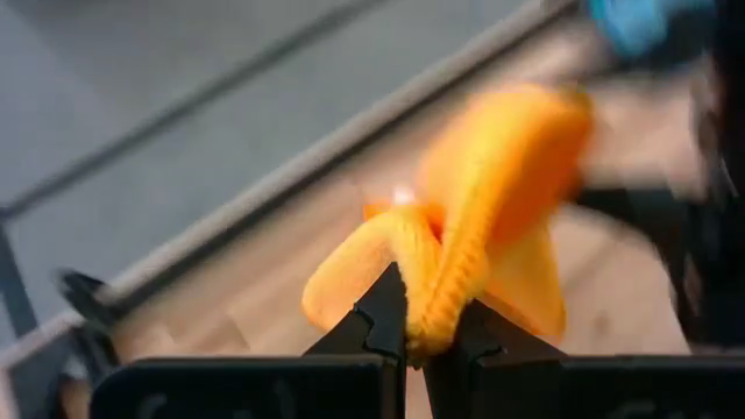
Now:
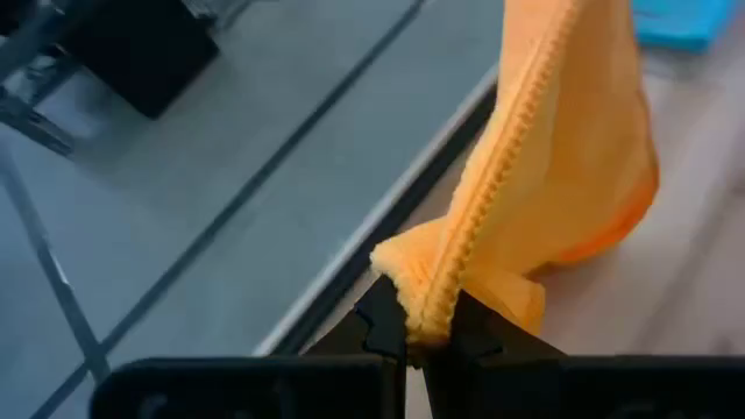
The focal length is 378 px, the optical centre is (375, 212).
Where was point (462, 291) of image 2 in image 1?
on the gripper
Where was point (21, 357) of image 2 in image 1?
out of view
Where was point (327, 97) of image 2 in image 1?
[318, 25]
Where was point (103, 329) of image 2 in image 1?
[8, 195]
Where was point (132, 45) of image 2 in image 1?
out of view
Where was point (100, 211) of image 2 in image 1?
[31, 66]
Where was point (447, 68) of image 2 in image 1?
[445, 36]
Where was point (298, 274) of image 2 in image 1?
[241, 194]
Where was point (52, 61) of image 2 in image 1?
out of view
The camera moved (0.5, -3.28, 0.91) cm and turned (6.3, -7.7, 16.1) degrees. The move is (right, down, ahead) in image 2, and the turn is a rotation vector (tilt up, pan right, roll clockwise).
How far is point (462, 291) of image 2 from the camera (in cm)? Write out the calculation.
In image 1: it moves with the camera, so can't triangulate
Depth by eye: about 8.3 cm
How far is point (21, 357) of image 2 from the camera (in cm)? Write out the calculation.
In image 1: out of view, so can't triangulate
Depth by eye: about 166.5 cm
